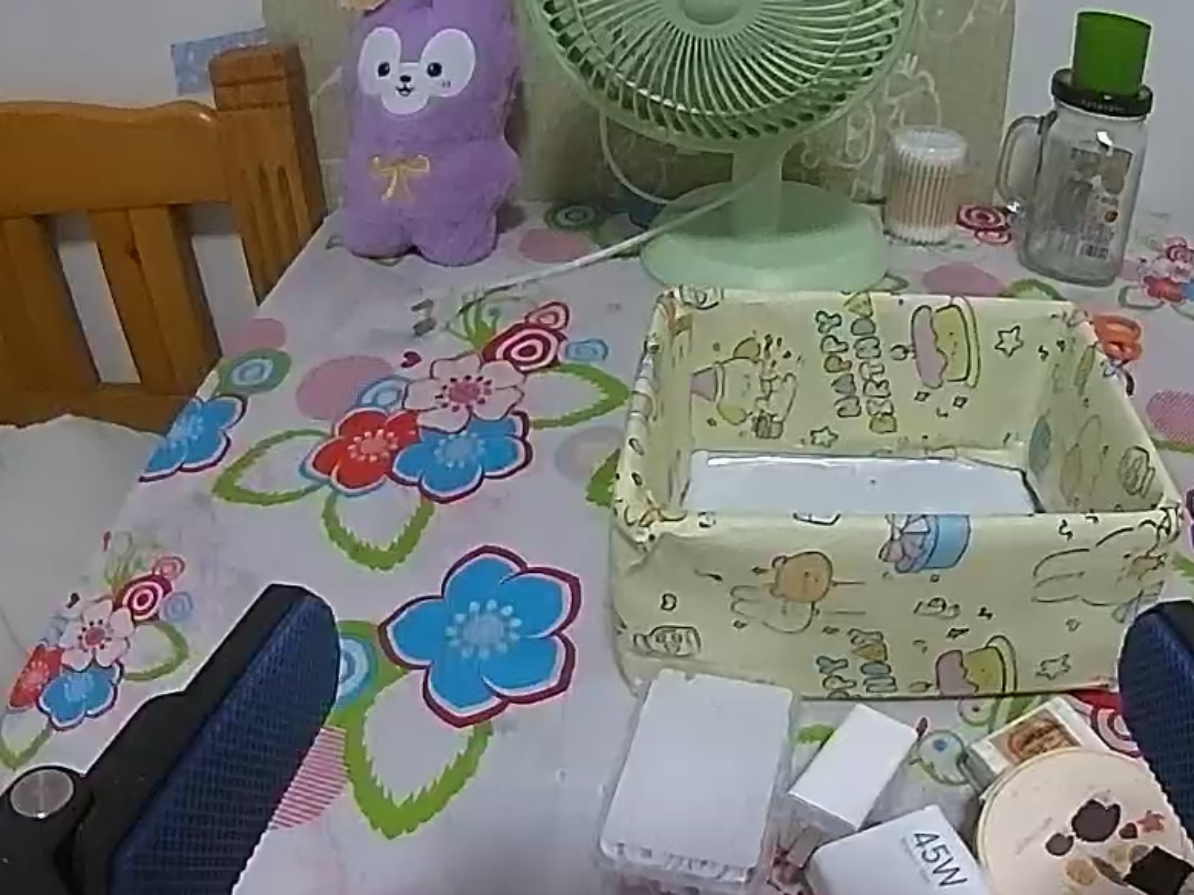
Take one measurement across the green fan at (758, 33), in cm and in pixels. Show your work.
Real size ≈ 21.6 cm
Edges: (524, 19), (905, 43)
Size in pixels = √((905 − 524)² + (43 − 19)²) = 382 px
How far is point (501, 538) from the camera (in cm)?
42.5
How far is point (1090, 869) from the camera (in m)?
0.247
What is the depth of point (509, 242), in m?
0.683
